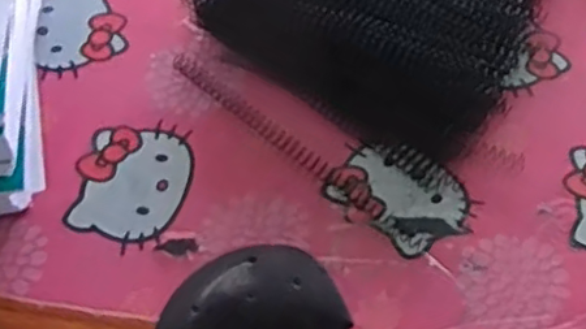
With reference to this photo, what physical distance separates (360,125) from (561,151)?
0.139 meters

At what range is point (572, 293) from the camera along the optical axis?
17.73 inches

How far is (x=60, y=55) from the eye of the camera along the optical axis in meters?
0.558

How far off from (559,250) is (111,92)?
320 millimetres

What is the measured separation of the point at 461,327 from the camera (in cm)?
44.9

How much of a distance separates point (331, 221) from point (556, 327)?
0.497 feet

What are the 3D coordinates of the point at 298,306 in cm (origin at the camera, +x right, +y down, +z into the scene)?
(0.5, 7.9, 43.5)

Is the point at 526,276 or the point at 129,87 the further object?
the point at 129,87

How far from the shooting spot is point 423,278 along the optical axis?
0.463 metres

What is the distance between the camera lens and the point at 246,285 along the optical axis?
44.1 centimetres

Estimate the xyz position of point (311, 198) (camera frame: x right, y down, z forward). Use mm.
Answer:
(13, 22, 495)

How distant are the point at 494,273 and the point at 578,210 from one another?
2.88 inches

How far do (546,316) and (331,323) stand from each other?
12.9 cm

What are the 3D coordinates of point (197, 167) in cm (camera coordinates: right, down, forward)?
(-6.1, 0.1, 50.9)

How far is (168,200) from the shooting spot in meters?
0.502

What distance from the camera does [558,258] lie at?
461mm

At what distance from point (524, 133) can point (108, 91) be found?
0.289 metres

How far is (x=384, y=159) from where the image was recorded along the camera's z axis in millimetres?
502

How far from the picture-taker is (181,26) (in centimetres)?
55.8

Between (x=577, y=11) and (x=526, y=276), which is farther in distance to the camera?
(x=577, y=11)

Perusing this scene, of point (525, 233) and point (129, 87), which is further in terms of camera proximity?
point (129, 87)
